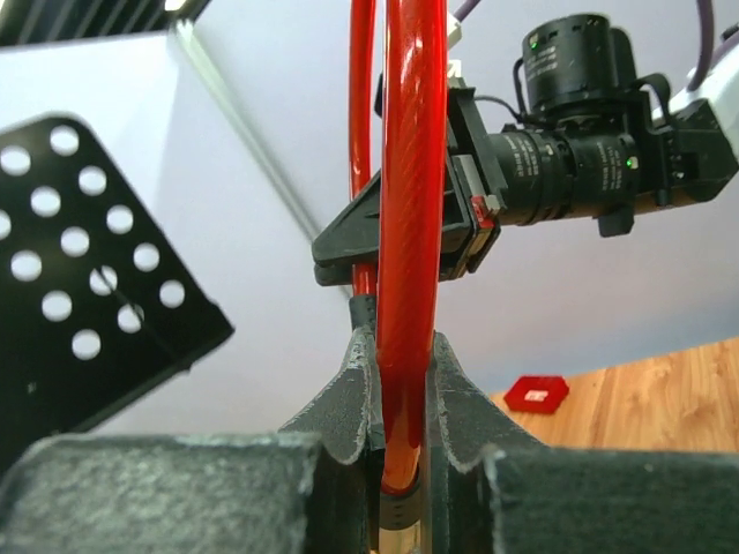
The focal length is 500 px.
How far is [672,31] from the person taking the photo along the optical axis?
615 mm

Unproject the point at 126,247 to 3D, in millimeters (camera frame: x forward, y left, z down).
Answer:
(498, 232, -28)

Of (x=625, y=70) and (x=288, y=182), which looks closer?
(x=625, y=70)

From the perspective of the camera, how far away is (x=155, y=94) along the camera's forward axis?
94.9cm

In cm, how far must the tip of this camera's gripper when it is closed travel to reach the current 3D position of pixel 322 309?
91.0

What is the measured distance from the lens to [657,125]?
1.028 ft

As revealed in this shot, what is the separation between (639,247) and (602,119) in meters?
0.55

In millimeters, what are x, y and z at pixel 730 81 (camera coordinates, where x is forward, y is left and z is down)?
(347, -267, -146)

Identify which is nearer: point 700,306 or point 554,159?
point 554,159

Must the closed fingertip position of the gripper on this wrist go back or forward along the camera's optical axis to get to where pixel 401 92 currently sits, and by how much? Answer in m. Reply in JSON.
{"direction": "back", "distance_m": 0.054}

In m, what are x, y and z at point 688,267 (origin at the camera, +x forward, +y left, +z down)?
(0.736, -0.498, -0.016)

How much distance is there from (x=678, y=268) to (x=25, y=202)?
33.07 inches

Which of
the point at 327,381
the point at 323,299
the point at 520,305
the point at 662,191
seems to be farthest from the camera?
the point at 323,299

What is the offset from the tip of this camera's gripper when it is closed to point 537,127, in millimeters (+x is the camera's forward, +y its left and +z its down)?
(159, -95, -113)

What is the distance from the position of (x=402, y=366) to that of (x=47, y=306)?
46.6cm

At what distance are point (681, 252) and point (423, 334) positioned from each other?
78.8 centimetres

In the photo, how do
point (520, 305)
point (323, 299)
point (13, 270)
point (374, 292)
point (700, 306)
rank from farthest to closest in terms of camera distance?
1. point (323, 299)
2. point (520, 305)
3. point (700, 306)
4. point (13, 270)
5. point (374, 292)

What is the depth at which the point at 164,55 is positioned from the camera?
0.99 meters

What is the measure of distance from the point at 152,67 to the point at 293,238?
1.335ft

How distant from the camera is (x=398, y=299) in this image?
0.10m

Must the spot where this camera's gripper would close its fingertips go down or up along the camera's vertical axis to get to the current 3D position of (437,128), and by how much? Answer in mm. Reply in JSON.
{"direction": "up", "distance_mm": 47}

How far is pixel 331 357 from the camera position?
3.362 ft

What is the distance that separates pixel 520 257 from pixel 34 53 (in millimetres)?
853

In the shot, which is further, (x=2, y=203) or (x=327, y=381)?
(x=327, y=381)

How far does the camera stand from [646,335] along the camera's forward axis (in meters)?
0.82

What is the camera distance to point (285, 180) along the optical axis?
106.3 centimetres

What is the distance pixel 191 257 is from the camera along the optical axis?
88.6 cm
